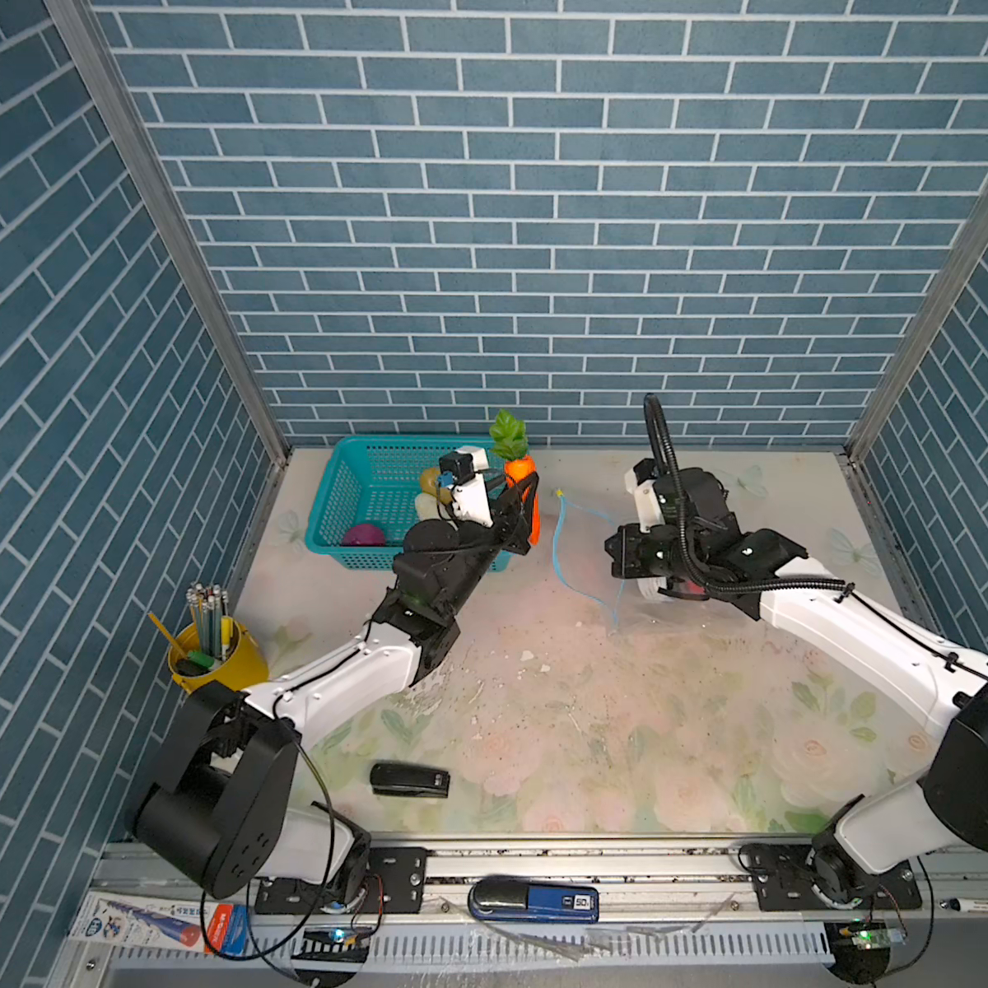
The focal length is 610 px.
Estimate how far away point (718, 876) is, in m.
0.771
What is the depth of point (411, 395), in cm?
116.2
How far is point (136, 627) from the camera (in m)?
0.834
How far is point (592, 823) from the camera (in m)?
0.800
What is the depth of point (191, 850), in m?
0.424
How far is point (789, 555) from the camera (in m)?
0.589
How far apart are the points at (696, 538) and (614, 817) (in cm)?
42.5
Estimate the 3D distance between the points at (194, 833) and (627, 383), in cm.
93.9
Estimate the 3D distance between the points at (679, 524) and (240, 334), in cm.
86.2
